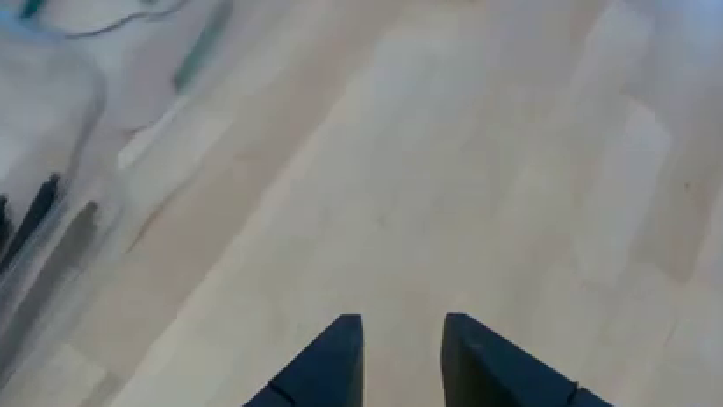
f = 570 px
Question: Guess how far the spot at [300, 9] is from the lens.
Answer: about 44.6 cm

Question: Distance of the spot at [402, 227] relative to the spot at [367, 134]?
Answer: about 7.4 cm

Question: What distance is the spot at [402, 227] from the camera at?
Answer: about 38.3 cm

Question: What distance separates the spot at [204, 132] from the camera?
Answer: about 38.8 cm

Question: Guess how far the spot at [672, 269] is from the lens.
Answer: about 40.4 cm

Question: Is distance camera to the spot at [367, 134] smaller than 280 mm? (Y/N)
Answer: N

